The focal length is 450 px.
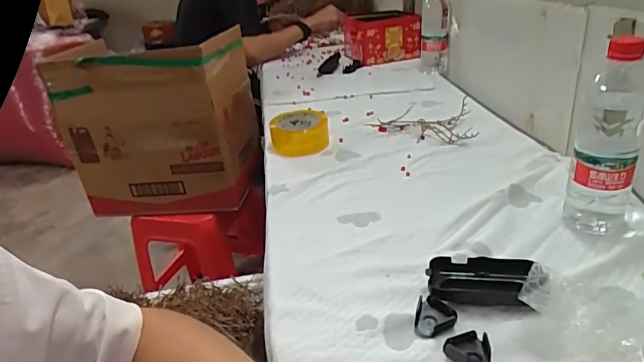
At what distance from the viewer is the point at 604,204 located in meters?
0.56

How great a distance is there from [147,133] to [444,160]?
2.565 feet

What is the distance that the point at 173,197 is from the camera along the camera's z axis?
124.8 centimetres

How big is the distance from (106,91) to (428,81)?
0.81m

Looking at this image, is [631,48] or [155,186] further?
[155,186]

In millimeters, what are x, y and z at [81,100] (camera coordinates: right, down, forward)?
(-610, -204, 1148)

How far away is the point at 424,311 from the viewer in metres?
0.44

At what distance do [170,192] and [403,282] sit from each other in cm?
91.1

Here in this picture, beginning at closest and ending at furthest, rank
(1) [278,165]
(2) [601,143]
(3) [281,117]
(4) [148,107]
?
(2) [601,143] → (1) [278,165] → (3) [281,117] → (4) [148,107]

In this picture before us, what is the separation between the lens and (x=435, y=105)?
1012mm

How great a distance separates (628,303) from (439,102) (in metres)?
0.67

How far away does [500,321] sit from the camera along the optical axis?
0.42 meters

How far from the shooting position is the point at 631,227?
1.739 feet

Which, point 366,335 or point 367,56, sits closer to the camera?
point 366,335

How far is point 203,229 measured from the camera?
1291mm

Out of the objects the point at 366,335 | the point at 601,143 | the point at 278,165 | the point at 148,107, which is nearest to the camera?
the point at 366,335

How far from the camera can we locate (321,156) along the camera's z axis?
0.81 meters

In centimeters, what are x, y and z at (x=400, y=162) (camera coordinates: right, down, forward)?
(13.4, -3.1, 77.3)

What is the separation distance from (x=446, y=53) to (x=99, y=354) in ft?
3.56

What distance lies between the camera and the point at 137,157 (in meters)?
1.21

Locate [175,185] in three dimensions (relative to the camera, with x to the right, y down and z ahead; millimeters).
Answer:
(-395, 11, 1224)

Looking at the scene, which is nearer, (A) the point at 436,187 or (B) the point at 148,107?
(A) the point at 436,187

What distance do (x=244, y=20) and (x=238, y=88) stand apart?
360 mm
